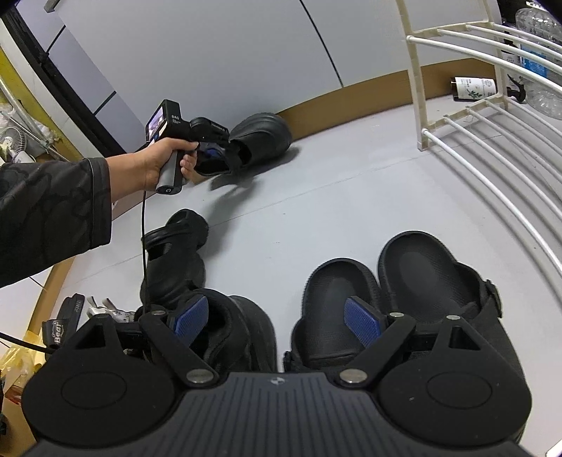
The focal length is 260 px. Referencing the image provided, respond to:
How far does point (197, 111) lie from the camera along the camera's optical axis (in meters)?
0.553

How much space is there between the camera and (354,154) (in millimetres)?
481

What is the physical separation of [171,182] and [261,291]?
0.717ft

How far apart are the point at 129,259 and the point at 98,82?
0.957 m

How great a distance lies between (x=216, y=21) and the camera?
383mm

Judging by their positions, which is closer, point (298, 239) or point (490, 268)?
point (490, 268)

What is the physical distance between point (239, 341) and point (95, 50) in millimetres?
709

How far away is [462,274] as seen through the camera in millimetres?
220

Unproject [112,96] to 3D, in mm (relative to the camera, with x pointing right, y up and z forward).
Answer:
(-821, 699, 944)

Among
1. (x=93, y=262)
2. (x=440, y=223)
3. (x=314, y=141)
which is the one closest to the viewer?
(x=440, y=223)

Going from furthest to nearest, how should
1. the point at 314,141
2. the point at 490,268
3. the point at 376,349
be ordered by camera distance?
1. the point at 314,141
2. the point at 490,268
3. the point at 376,349

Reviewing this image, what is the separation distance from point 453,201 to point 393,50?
35.6cm

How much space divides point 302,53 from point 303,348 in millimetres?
530

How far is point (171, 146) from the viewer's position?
1.268 feet

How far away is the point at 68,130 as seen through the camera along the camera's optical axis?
1022mm

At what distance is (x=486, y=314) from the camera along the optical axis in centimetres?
14.8

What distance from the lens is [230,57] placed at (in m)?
0.451

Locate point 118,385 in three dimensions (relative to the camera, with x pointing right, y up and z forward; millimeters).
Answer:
(-38, -35, 46)

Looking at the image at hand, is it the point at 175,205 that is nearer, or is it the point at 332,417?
the point at 332,417

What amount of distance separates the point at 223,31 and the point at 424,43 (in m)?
0.387

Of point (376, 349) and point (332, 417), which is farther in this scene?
point (376, 349)

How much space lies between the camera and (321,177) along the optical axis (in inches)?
19.07

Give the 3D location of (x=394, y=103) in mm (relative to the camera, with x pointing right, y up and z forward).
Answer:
(269, 316, 508)
